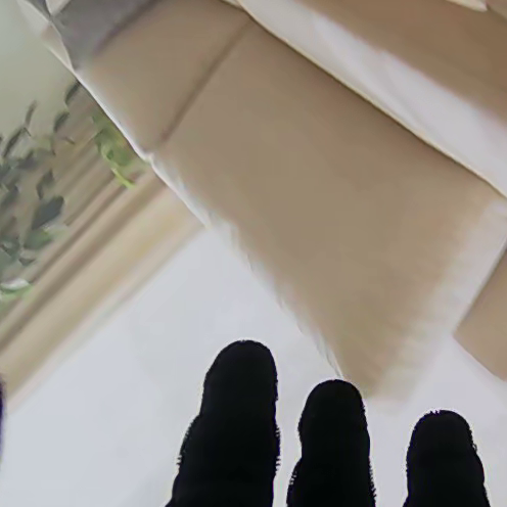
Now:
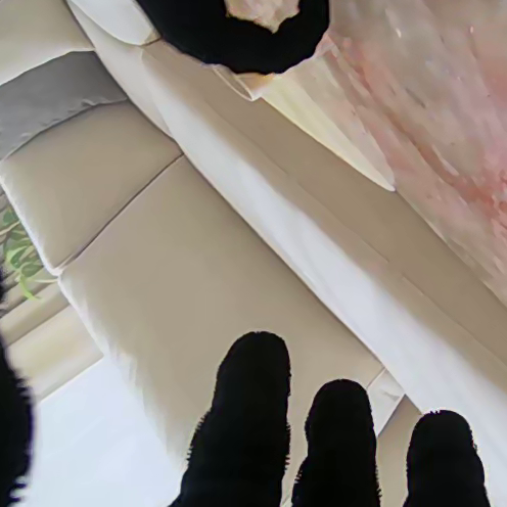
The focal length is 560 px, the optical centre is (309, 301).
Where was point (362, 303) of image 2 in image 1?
[465, 129]
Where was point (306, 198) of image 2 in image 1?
[389, 37]
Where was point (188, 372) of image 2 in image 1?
[290, 231]
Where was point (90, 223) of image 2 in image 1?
[172, 106]
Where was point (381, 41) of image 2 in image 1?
out of view
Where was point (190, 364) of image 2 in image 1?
[291, 222]
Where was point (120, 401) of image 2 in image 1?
[224, 267]
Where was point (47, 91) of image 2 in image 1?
out of view
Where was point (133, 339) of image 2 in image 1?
[229, 208]
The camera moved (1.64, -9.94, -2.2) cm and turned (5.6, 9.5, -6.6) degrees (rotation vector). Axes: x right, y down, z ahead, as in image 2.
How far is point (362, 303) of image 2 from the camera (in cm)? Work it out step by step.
Match in image 1: (465, 129)
Lens distortion: small
Corrected for the turn = (465, 129) rotated by (-5.6, -9.5, 6.6) degrees = (381, 205)
Disparity in y = 205 - 303 = -98 px
Pixels from centre = 205 - 301 = -96 px
Depth = (focal length * move down - pixels from centre * move ahead) / disparity = (560 * (-9.94) - (-96) * (-2.2)) / (-98) = (-5566.4 - 211.2) / (-98) = -5777.6 / (-98) = 59.0 cm
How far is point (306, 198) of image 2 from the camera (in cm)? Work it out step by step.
Match in image 1: (389, 37)
Lens distortion: small
Corrected for the turn = (389, 37) rotated by (-5.6, -9.5, 6.6) degrees = (320, 109)
Disparity in y = 109 - 198 = -89 px
Pixels from centre = 109 - 301 = -192 px
Depth = (focal length * move down - pixels from centre * move ahead) / disparity = (560 * (-9.94) - (-192) * (-2.2)) / (-89) = (-5566.4 - 422.4) / (-89) = -5988.8 / (-89) = 67.3 cm
